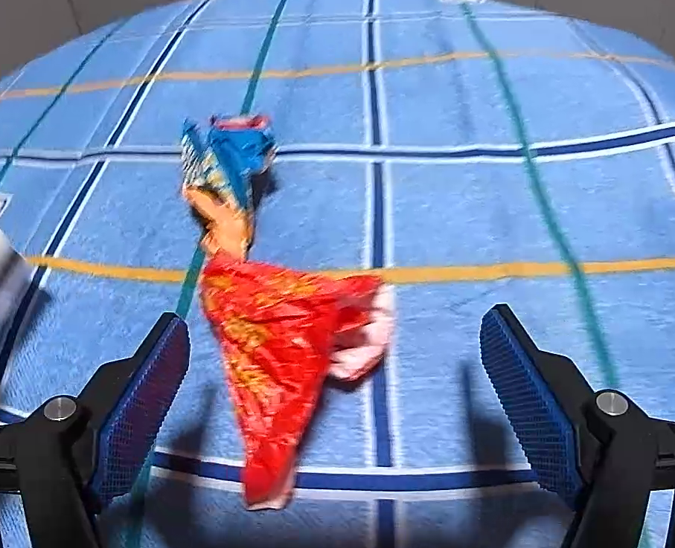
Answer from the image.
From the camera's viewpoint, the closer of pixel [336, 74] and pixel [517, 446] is pixel [517, 446].
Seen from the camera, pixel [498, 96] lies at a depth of 23.4cm.
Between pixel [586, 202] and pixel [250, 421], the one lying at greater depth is pixel [586, 202].
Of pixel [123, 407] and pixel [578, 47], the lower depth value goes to pixel [123, 407].
